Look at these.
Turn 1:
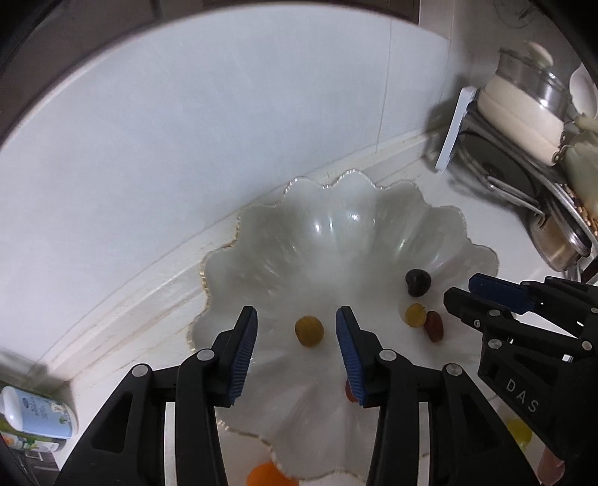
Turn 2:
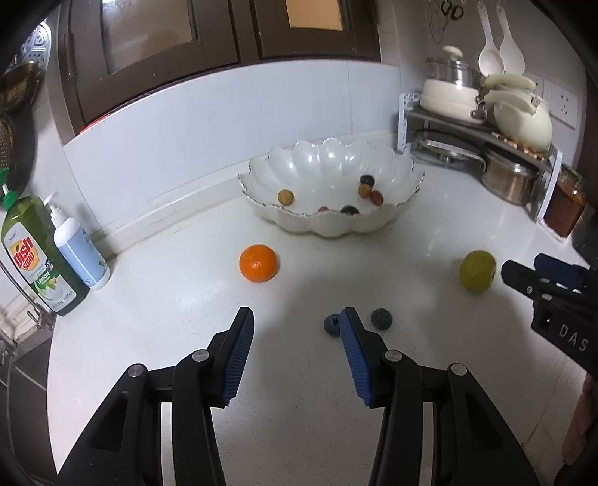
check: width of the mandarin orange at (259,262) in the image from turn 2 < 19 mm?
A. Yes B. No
B

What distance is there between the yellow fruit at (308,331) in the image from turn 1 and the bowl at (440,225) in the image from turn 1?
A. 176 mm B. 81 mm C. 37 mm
A

